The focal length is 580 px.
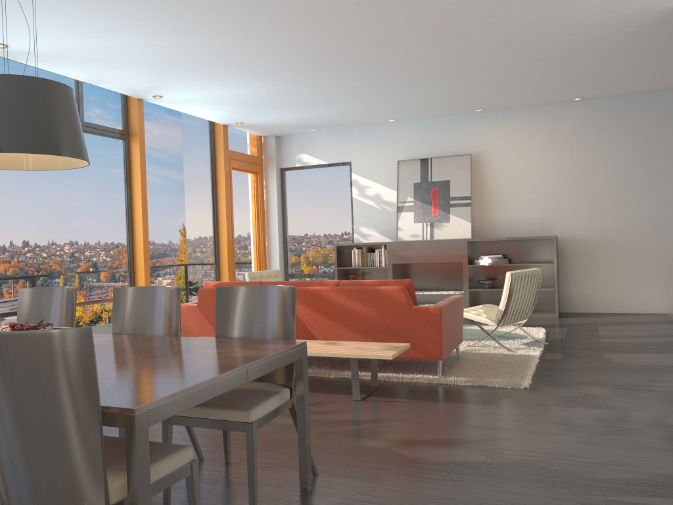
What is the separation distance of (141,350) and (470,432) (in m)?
2.01

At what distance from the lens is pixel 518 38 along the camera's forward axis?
5.81 metres

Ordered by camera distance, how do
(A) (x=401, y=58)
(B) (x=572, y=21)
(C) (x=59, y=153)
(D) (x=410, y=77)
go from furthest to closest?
(D) (x=410, y=77), (A) (x=401, y=58), (B) (x=572, y=21), (C) (x=59, y=153)

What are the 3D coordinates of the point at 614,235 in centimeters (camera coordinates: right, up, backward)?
(406, 18, -852)

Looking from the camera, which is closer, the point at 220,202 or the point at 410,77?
the point at 410,77

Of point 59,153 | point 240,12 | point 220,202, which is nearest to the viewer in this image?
point 59,153

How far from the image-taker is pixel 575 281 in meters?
8.73

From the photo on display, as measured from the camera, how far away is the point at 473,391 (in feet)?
14.7

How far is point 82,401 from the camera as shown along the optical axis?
1.65 metres

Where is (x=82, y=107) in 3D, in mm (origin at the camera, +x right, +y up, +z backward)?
(-3020, 1662, -6928)

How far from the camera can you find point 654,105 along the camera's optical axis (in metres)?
8.28

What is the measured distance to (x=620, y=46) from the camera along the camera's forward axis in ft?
20.3

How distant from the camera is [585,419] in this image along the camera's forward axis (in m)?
3.70

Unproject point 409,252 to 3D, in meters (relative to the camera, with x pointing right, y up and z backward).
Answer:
(1.13, -0.07, -9.01)

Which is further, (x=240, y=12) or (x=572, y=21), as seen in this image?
(x=572, y=21)

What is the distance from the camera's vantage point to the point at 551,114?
881cm

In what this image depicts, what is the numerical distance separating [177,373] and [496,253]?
295 inches

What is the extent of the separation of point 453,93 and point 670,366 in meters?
4.45

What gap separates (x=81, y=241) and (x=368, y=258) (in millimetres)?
4350

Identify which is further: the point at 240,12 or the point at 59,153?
the point at 240,12

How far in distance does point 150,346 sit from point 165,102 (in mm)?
5783

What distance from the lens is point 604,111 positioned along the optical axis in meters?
8.54

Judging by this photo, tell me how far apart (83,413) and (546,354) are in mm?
5011
